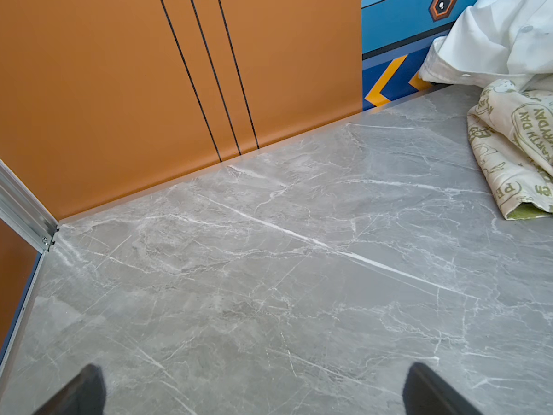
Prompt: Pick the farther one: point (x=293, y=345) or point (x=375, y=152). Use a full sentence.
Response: Looking at point (x=293, y=345) and point (x=375, y=152), the one further back is point (x=375, y=152).

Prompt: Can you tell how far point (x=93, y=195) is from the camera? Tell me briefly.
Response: The z-distance from the camera to point (x=93, y=195) is 53.9 centimeters.

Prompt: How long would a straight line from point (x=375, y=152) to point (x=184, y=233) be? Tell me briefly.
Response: From point (x=375, y=152) to point (x=184, y=233) it is 29.8 centimeters.

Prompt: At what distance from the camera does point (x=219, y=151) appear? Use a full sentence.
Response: The distance from the camera to point (x=219, y=151) comes out to 55.2 centimeters.

